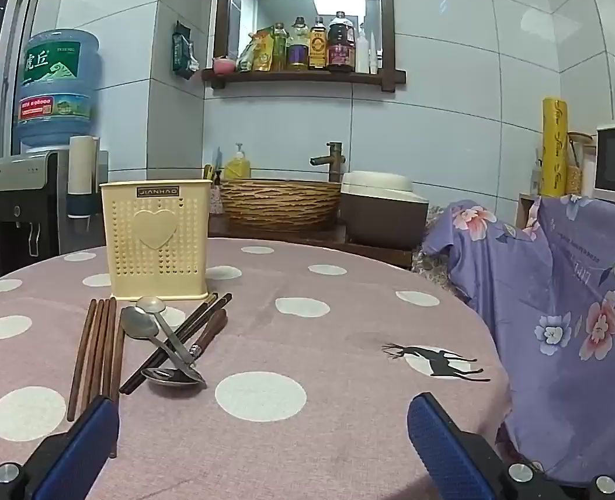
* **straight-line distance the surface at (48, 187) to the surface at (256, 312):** 77.8 centimetres
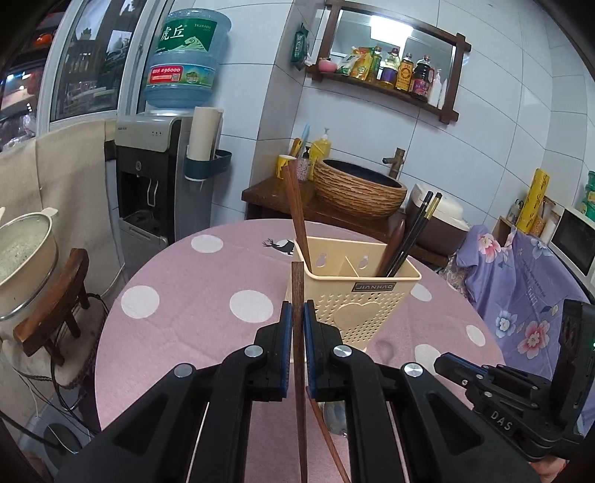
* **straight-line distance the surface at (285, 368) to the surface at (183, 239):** 46.0 centimetres
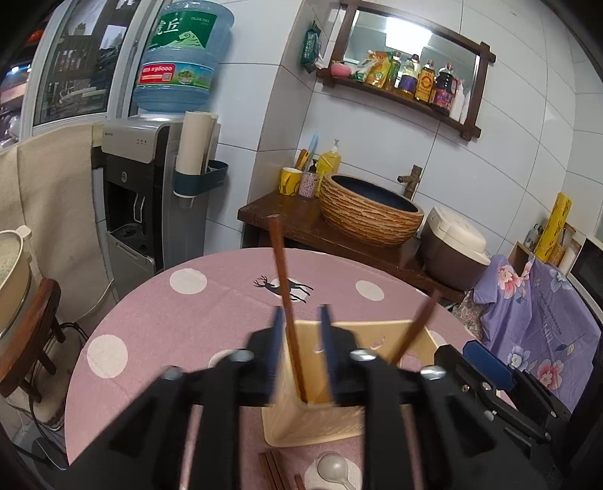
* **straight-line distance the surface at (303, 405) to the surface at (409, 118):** 108.8 centimetres
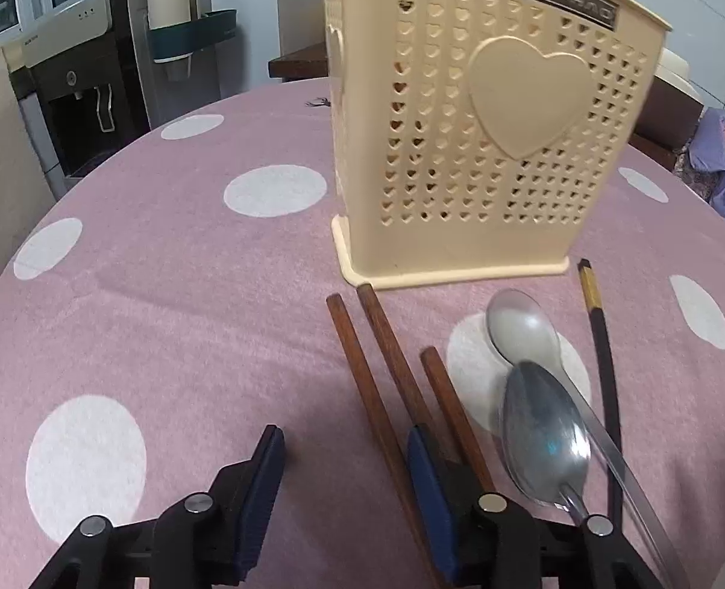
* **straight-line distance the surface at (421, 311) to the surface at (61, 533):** 18.5 centimetres
